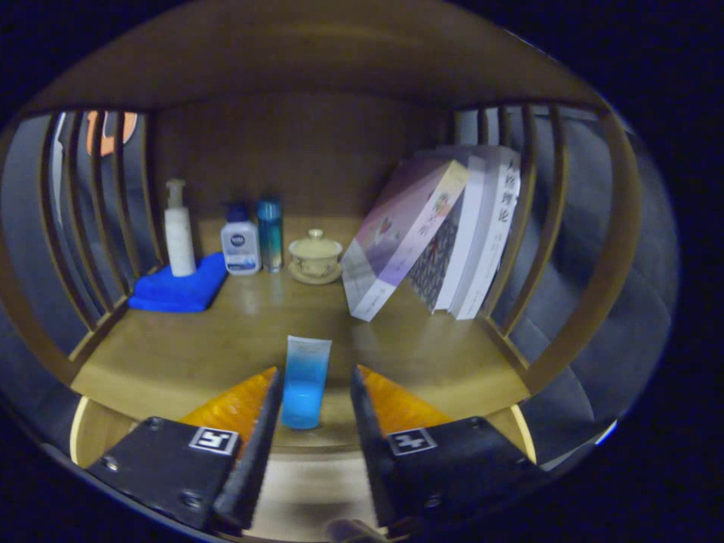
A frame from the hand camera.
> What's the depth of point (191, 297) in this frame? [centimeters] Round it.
33 centimeters
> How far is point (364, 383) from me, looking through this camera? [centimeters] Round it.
12 centimeters
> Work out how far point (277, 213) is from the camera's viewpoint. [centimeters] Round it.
43 centimeters
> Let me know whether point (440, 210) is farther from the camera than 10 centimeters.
Yes
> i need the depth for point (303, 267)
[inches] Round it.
17 inches
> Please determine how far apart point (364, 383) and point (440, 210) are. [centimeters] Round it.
25 centimeters
